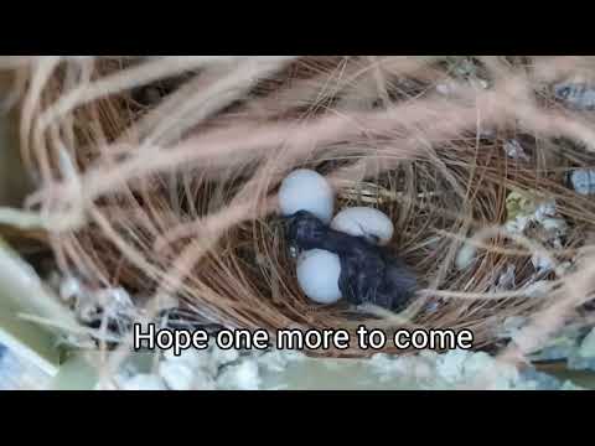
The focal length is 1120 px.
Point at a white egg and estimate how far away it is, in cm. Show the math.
Pixel: (365, 223)
Endpoints: (335, 217), (393, 229)
Size in pixels = √((393 − 335)² + (229 − 217)²) = 59 px
Physical size ≈ 1.5 cm
Depth = focal length × physical size / size in pixels = 1120 × 1.5 / 59 = 28.5 cm
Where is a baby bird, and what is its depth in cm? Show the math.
Pixel: (356, 263)
Endpoints: (289, 217), (409, 299)
Size in pixels = √((409 − 289)² + (299 − 217)²) = 145 px
Physical size ≈ 3.5 cm
Depth = focal length × physical size / size in pixels = 1120 × 3.5 / 145 = 27.0 cm
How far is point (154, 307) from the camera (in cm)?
24.9
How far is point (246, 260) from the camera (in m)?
0.278
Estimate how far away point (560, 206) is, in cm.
27.9
